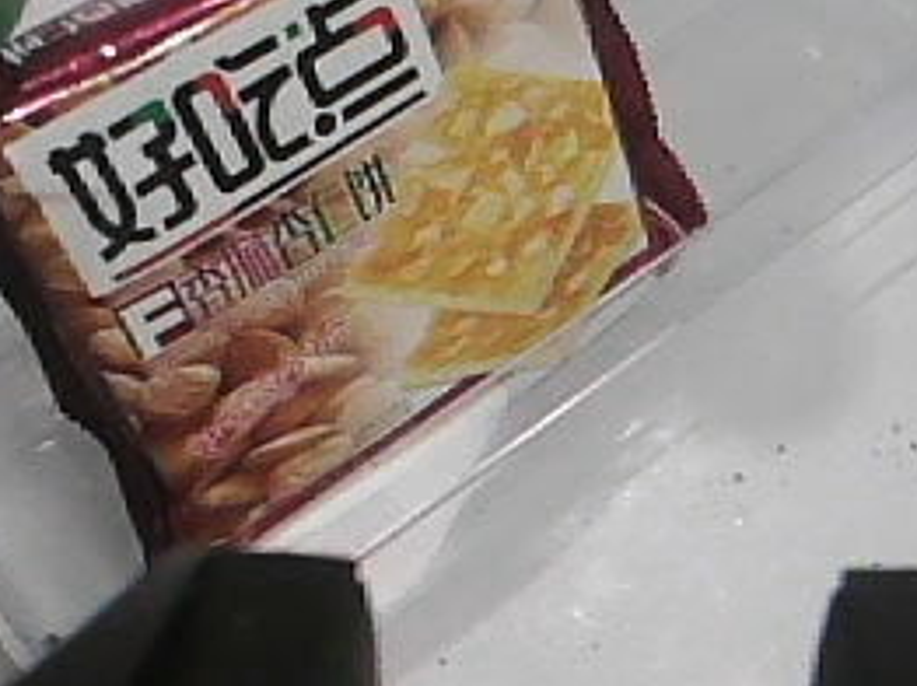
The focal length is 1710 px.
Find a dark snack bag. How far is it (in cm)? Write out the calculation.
Location: (295, 187)
Opposite edges: (35, 348), (608, 4)
Apparent size = √((608 − 35)² + (348 − 4)²) = 668 px
Physical size ≈ 13.5 cm
Depth = focal length × physical size / apparent size = 1710 × 13.5 / 668 = 34.6 cm
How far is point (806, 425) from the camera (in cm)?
39.8
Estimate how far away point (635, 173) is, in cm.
38.9
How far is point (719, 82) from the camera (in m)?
0.461
